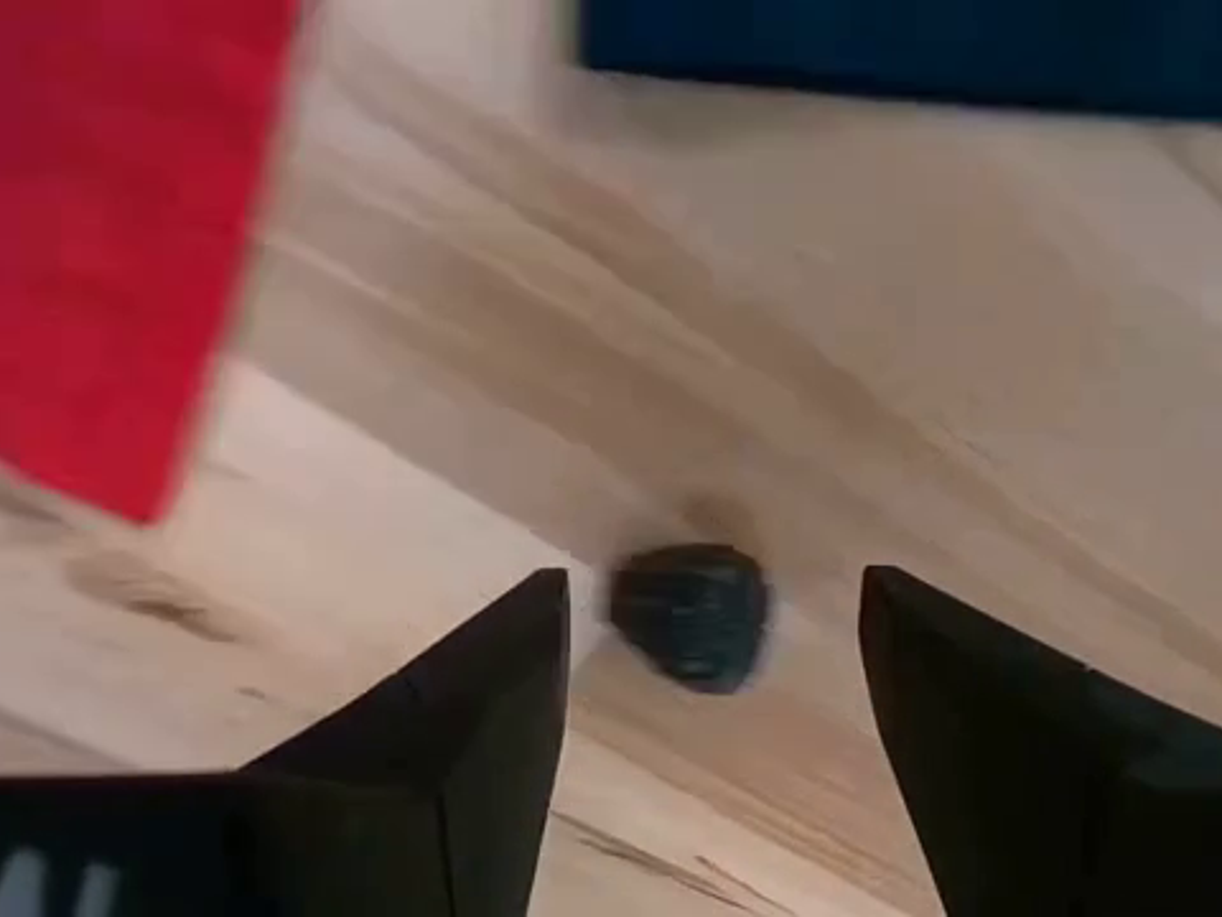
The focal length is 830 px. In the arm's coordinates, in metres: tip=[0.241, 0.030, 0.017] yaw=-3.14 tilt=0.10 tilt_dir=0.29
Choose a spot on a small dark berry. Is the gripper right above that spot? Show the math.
Small dark berry: pixel (691, 612)
Going straight down, the gripper lands at: (730, 510)
Gap right in the picture ≈ -0.006 m
Gap up in the picture ≈ -0.013 m
Picture right, in the arm's axes = (cos(yaw), sin(yaw)) = (cos(-3.14), sin(-3.14)) = (-1.000, -0.002)
Picture up, in the arm's axes = (-sin(yaw), cos(yaw)) = (0.002, -1.000)
Move = gap right · picture right + gap up · picture up = -0.006 · (-1.000, -0.002) + (-0.013) · (0.002, -1.000) = (0.006, 0.013) m
Goal = tip + move = (0.241, 0.030) + (0.006, 0.013) = (0.247, 0.043) m
Length of the move = √(0.006² + 0.013²) = 0.014 m
Lined up (within 0.02 m)? 0.014 < 0.02, so yes
